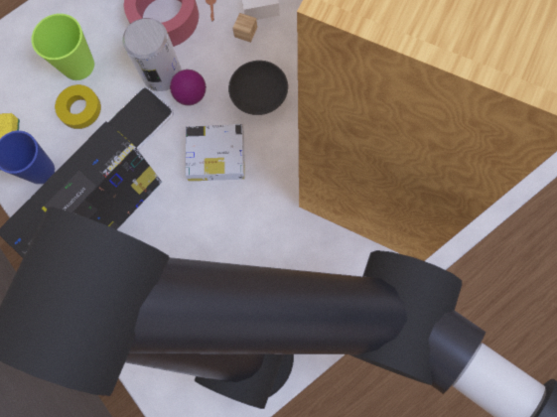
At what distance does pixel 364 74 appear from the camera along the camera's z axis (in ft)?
1.50

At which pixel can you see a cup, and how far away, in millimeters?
[20, 155], 946 millimeters

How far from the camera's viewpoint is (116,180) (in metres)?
0.83

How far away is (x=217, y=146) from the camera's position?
0.94 metres

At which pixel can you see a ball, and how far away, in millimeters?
(188,87), 943 millimeters

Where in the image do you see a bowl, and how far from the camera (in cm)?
(258, 87), 99.3 cm

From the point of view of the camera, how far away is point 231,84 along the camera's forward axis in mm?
981

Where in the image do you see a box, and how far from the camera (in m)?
[214, 152], 0.941 m

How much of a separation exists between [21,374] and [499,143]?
42.81 inches

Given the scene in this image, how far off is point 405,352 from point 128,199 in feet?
1.62

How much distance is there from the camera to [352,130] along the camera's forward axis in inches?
22.32

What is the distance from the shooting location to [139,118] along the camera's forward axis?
0.98 meters

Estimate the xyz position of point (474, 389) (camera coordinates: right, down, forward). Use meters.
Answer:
(0.174, 0.161, 0.572)

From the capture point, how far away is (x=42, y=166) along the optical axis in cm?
91.8

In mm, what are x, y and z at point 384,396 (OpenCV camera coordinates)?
(257, 455, 1551)

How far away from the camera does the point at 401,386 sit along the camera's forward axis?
5.102 feet

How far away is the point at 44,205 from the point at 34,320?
43.5 centimetres
